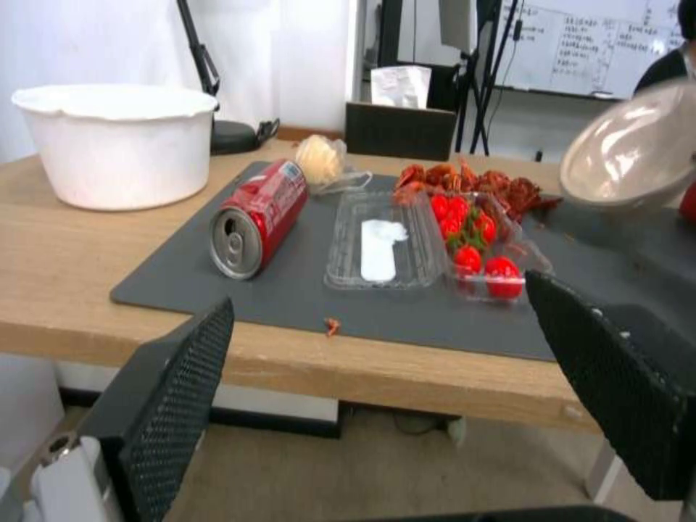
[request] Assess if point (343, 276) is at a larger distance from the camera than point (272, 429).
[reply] No
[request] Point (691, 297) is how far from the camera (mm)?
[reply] The depth is 379 mm.
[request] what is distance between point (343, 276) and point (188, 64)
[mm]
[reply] I'd say 702 mm.
